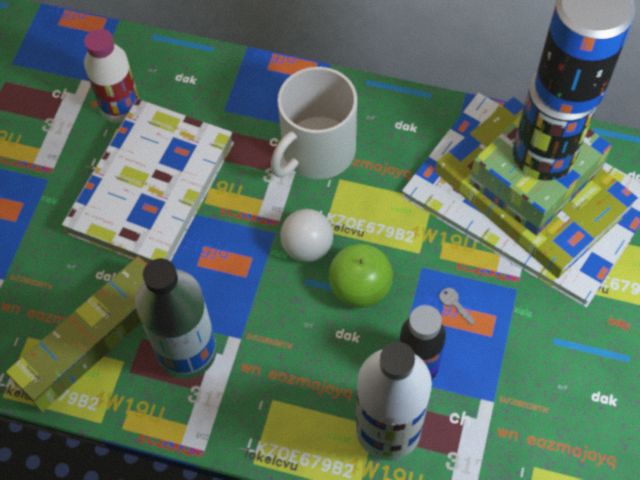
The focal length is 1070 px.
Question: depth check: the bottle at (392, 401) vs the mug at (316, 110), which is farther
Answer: mug

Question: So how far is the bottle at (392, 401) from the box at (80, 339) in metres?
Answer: 0.349

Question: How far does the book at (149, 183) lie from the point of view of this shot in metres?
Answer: 1.190

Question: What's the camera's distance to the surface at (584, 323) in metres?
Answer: 1.128

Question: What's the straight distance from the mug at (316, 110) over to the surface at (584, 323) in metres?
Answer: 0.386

